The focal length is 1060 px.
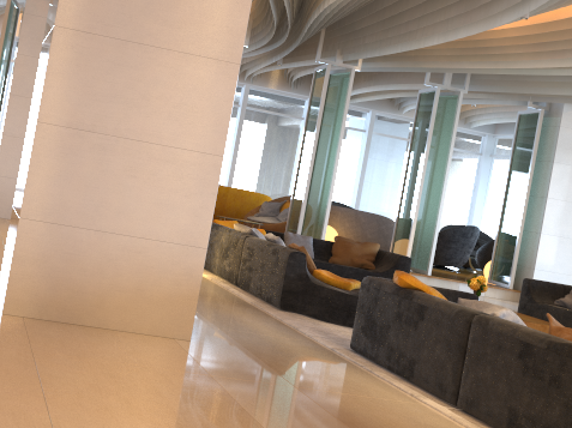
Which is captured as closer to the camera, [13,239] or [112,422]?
[112,422]

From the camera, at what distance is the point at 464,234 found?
71.7 ft

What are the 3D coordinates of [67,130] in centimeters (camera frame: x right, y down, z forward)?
(-141, -54, 677)

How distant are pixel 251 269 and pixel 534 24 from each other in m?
5.96

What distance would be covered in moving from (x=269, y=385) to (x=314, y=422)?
816 mm

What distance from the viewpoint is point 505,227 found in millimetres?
19430

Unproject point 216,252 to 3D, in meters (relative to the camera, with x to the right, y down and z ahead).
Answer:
(-0.83, 0.45, 12.60)

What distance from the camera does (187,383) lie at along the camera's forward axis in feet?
18.4

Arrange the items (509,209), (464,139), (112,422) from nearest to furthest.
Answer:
(112,422), (509,209), (464,139)

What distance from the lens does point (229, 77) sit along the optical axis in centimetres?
705

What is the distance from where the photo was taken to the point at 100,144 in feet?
22.4

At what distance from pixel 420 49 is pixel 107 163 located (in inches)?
426

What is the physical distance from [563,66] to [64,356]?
1067cm

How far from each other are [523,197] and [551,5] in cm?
731

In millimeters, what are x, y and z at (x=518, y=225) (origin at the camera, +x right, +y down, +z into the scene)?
(4066, 204, 18894)

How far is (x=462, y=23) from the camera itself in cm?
1343

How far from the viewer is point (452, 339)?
6447 mm

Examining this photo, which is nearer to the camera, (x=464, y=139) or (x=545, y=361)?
(x=545, y=361)

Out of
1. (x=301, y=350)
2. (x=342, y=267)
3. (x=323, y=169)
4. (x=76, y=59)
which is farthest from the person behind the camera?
(x=323, y=169)

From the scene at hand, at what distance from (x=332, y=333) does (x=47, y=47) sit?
11.2 feet

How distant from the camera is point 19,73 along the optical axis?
15.9 meters

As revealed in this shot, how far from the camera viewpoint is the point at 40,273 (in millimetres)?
6780
